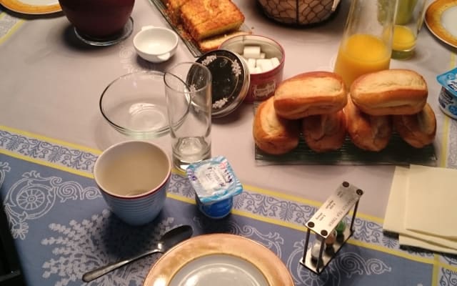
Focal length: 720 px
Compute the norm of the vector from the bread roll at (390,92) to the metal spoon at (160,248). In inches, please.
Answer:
13.5in
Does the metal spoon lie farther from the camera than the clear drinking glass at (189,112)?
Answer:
no
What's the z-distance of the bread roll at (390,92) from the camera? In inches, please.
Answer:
35.3in
